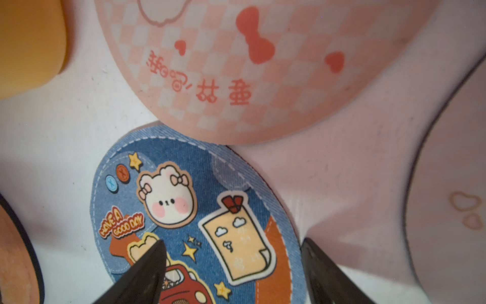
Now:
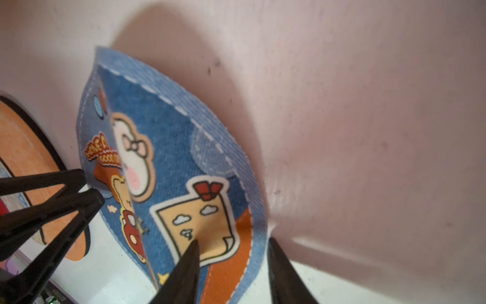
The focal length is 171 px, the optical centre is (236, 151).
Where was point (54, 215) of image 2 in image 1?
moved
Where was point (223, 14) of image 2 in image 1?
[103, 138]
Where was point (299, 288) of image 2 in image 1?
on the gripper
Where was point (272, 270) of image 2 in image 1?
on the gripper
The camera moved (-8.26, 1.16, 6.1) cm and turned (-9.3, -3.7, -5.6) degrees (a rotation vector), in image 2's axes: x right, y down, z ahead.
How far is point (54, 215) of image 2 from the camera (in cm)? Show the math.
Match in image 1: it moved, so can't triangulate
Depth by eye ≈ 12.0 cm
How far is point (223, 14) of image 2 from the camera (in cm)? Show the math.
Match in image 1: (103, 138)
Lens distortion: small, but non-square pixels can throw off triangulation
Depth by eye ≈ 6.8 cm
